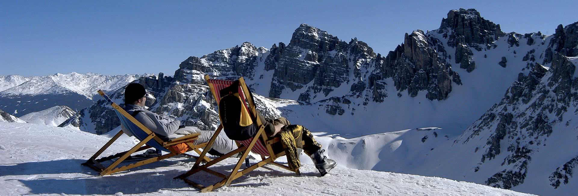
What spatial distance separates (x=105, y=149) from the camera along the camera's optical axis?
732 cm

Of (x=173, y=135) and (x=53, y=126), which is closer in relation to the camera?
(x=173, y=135)

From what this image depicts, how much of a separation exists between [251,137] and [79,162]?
3.76 meters

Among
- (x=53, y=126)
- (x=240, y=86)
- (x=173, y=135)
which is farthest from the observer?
(x=53, y=126)

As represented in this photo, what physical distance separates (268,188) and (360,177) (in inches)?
89.1

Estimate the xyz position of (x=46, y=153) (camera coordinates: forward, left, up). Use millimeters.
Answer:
(8070, 5512, -1247)

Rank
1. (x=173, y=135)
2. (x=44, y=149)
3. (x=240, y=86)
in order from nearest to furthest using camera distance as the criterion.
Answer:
1. (x=240, y=86)
2. (x=173, y=135)
3. (x=44, y=149)

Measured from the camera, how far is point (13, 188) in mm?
5082

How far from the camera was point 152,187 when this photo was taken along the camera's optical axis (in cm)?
571

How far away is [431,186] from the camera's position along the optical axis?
6785 mm

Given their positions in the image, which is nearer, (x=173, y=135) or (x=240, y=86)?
(x=240, y=86)

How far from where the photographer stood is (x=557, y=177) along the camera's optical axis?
66.9m

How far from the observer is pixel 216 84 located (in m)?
6.12

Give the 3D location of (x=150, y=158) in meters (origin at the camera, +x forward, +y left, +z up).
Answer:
(6.89, 2.68, -1.18)

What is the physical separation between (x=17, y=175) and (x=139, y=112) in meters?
2.13

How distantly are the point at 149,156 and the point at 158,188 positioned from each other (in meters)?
2.09

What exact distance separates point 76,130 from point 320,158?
11.7 meters

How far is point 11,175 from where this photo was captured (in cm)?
581

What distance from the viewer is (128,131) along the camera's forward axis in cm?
699

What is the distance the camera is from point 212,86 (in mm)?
6152

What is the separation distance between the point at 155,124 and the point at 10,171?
2508 mm

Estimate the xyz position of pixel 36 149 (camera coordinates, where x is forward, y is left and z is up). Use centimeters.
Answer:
(846, 602, -122)
